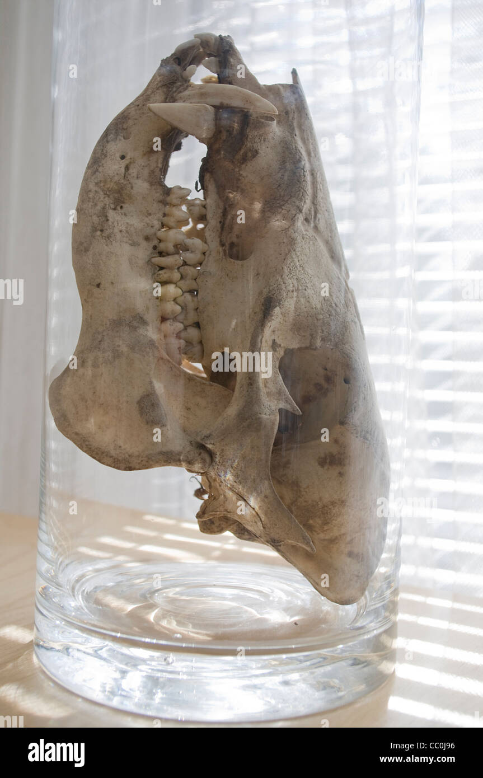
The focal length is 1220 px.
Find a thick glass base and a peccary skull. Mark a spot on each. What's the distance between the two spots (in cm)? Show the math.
Thick glass base: pixel (210, 642), depth ≈ 48.9 cm
Peccary skull: pixel (228, 309), depth ≈ 50.1 cm
Gap across the image ≈ 13.4 cm
Depth gap = 50.1 - 48.9 = 1.2 cm
Distance = sqrt(gap across the image^2 + depth gap^2) = sqrt(13.4^2 + 1.2^2) = 13.5 cm
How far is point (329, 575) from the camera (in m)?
0.514
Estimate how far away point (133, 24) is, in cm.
55.5
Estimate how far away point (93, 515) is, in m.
0.548
